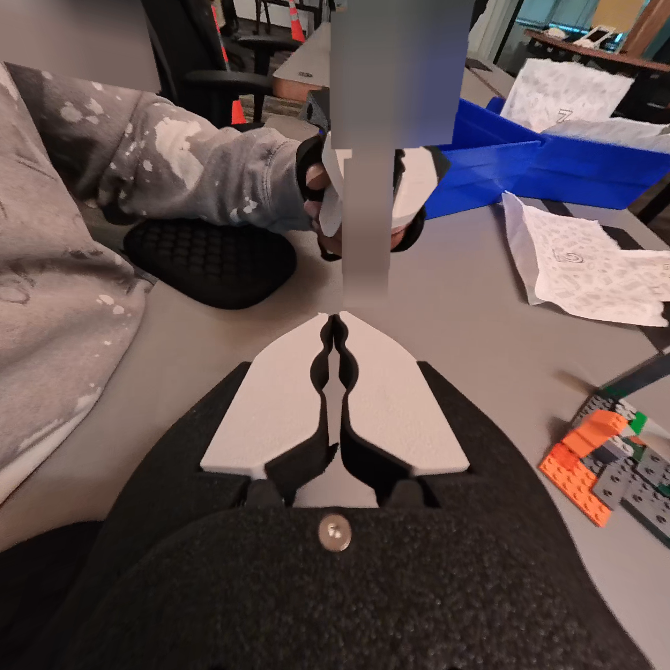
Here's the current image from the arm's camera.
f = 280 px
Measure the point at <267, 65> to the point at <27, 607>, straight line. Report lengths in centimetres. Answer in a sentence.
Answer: The distance of the point at <267, 65> from the point at <27, 607> is about 144.6 cm.
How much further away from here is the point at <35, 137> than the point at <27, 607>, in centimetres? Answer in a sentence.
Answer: The extra depth of the point at <35, 137> over the point at <27, 607> is 6.2 cm.
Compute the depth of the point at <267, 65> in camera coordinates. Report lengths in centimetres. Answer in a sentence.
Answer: The camera is separated from the point at <267, 65> by 103.8 cm.
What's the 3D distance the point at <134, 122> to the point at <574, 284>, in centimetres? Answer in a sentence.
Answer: Measured point to point, the point at <134, 122> and the point at <574, 284> are 53.5 cm apart.
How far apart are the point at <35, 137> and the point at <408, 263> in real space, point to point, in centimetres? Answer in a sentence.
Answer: The vector from the point at <35, 137> to the point at <408, 263> has a length of 34.4 cm.
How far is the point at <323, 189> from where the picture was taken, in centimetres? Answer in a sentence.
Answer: Relative to the camera, the point at <323, 189> sits at a depth of 18.3 cm.
